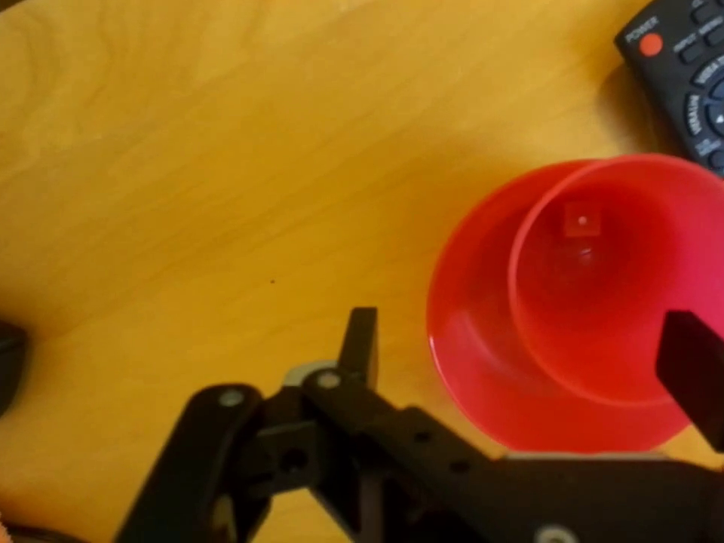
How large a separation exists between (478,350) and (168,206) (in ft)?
0.526

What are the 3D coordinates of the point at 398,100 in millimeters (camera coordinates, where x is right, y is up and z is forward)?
(17, 76, 247)

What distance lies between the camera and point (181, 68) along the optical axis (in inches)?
10.25

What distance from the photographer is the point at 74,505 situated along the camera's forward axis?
1.016ft

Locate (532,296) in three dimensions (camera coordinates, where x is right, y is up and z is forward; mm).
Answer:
(75, -11, 238)

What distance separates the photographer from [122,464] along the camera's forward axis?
0.301 m

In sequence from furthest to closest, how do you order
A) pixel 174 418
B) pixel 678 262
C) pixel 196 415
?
pixel 174 418, pixel 678 262, pixel 196 415

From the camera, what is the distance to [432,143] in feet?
0.813

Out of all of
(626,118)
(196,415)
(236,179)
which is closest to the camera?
(196,415)

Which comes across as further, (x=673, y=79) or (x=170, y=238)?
(x=170, y=238)

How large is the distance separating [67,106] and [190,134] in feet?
0.195

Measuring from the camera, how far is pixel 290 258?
267 mm

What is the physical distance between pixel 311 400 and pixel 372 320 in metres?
0.040

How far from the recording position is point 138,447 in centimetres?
29.8

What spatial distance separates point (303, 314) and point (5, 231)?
15.2 centimetres

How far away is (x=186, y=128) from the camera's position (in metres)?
0.265

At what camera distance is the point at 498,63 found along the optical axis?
23.8 centimetres

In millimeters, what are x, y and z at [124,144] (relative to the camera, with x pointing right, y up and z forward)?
(-110, 59, 271)

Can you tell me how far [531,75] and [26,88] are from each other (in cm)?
23.2

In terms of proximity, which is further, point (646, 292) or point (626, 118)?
point (626, 118)

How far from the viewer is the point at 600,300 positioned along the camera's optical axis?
22.6 cm

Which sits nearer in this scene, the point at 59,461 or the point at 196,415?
the point at 196,415

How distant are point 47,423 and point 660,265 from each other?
0.305 meters
